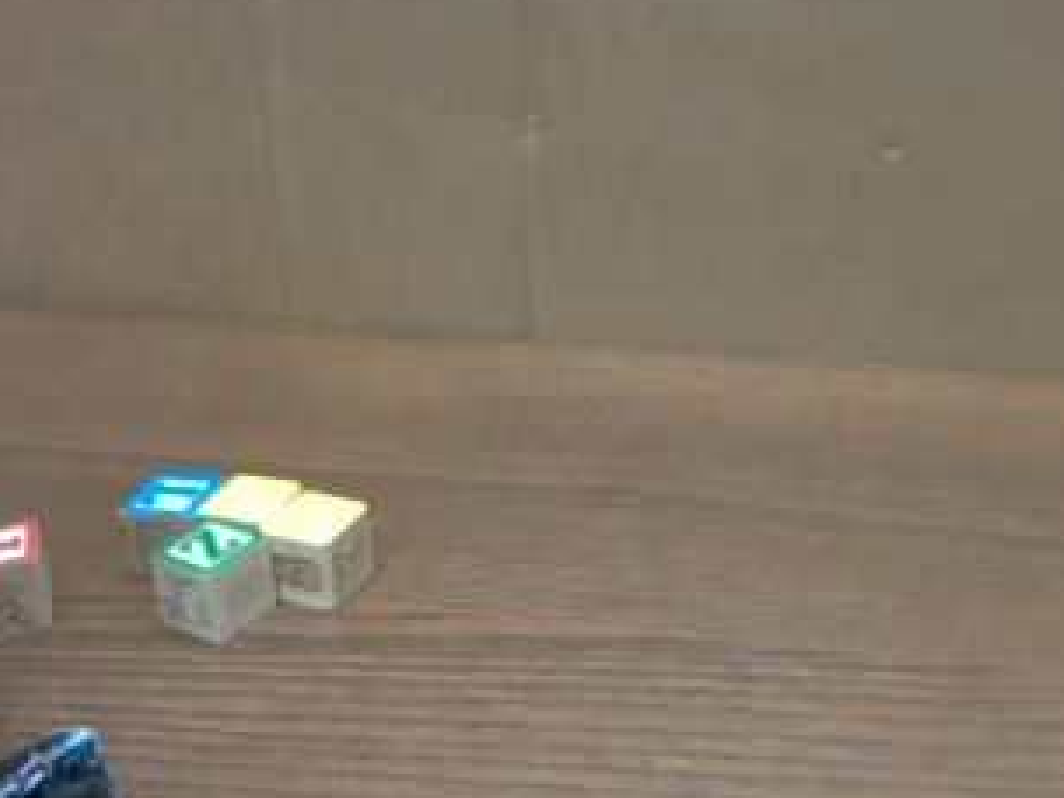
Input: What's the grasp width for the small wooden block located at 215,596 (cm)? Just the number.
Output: 3.9
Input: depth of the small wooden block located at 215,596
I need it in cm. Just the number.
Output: 39.9
